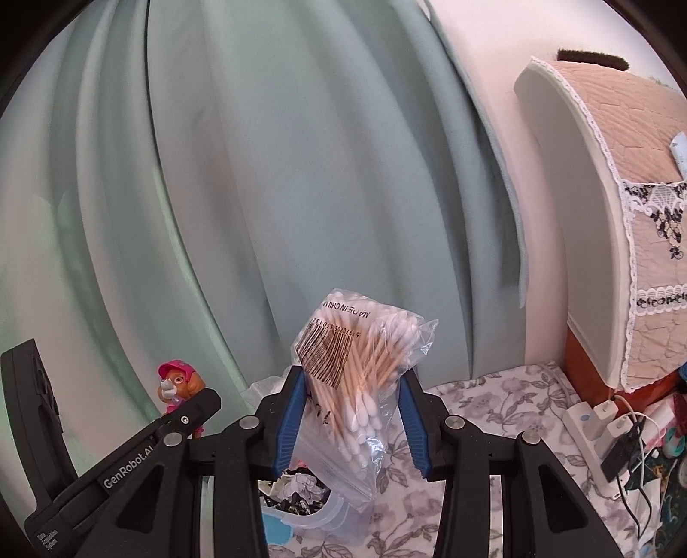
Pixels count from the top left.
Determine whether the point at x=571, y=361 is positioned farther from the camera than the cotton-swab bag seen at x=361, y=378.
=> Yep
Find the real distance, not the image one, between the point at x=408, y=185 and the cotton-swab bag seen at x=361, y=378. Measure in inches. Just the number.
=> 12.2
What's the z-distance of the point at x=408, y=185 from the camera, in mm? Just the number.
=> 333
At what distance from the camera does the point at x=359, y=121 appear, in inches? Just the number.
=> 12.4
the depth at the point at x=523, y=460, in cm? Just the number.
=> 5.1
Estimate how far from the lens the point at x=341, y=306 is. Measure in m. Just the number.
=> 0.118
